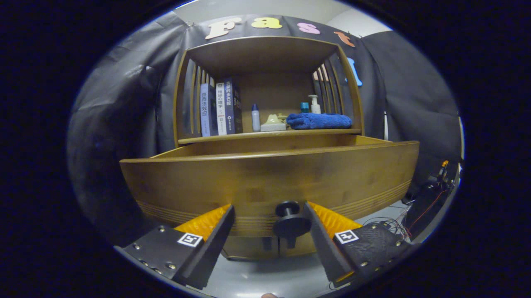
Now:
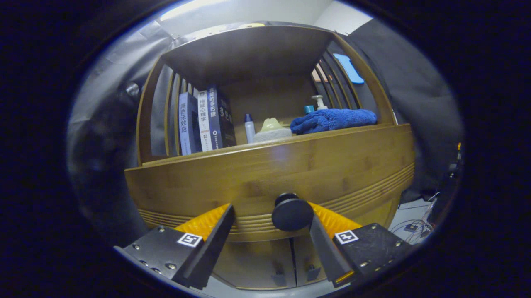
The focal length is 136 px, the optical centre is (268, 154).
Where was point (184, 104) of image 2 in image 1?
[205, 93]
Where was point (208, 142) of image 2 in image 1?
[223, 124]
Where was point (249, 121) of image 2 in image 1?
[255, 110]
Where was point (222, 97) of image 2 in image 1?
[236, 89]
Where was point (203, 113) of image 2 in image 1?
[220, 101]
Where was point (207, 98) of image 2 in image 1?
[224, 89]
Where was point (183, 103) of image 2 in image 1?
[204, 92]
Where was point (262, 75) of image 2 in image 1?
[270, 70]
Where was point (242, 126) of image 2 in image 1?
[249, 113]
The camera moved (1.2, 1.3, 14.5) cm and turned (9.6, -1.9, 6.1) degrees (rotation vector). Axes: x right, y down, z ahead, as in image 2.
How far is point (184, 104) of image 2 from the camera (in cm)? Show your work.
In image 1: (205, 93)
Lens distortion: too large to triangulate
Depth ≈ 34.6 cm
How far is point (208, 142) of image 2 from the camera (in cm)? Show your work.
In image 1: (223, 124)
Lens distortion: too large to triangulate
Depth ≈ 38.0 cm
